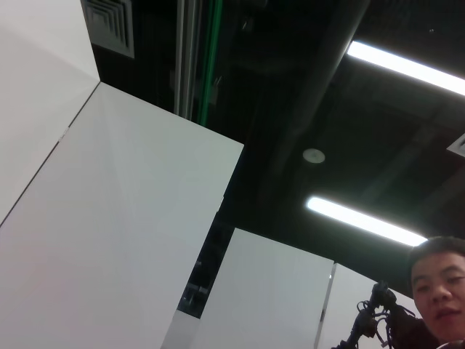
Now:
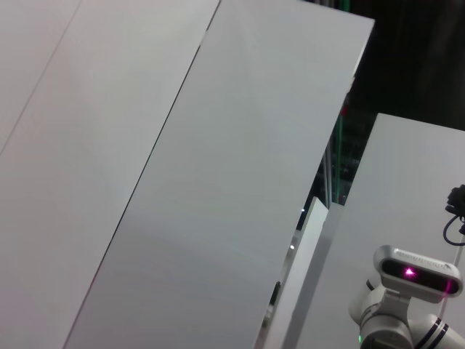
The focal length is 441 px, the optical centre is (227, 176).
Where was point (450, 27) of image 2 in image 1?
[288, 153]
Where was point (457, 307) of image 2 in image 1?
out of view
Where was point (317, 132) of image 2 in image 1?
[185, 251]
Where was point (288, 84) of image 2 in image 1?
[158, 195]
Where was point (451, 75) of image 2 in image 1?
[286, 194]
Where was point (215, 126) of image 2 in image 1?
[67, 235]
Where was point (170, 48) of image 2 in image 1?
[23, 138]
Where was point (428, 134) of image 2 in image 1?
[279, 254]
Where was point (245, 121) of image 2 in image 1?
[105, 232]
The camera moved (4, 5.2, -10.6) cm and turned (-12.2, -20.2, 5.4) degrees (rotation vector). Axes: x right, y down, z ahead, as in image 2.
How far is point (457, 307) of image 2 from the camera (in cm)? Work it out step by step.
Same point in image 1: out of view, so can't triangulate
Estimated depth ≈ 132.5 cm
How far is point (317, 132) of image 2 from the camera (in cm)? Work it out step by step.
Same point in image 1: (185, 251)
Lens distortion: small
With the camera's turn undone = (185, 251) rotated by (12.2, 20.2, -5.4) degrees = (346, 153)
Disparity in x = 346 − 317 = 29 px
Pixels from centre = 346 − 227 = 119 px
Depth = (focal length × move right − pixels from centre × move ahead) ÷ disparity = (441 × 4 − 119 × (-10.6)) ÷ 29 = (1764 − (-1261.4)) ÷ 29 = 3025.4 ÷ 29 = 104.3 cm
